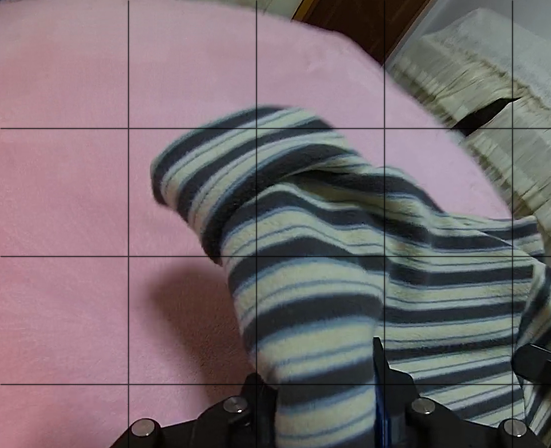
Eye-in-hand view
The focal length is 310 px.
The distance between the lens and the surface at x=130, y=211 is 20.7 centimeters.
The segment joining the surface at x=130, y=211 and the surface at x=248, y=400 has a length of 17.3 centimeters.
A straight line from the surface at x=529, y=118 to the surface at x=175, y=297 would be 130.6 centimeters long.
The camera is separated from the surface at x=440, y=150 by 55.6 centimeters.
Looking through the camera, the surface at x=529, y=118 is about 83.9 centimeters away.
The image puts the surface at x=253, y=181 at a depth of 10.7 centimeters.
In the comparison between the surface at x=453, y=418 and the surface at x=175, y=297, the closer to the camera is the surface at x=453, y=418.
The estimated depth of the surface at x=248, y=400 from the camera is 7.7 centimeters.
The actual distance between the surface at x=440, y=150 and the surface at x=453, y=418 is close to 61.4 centimeters.
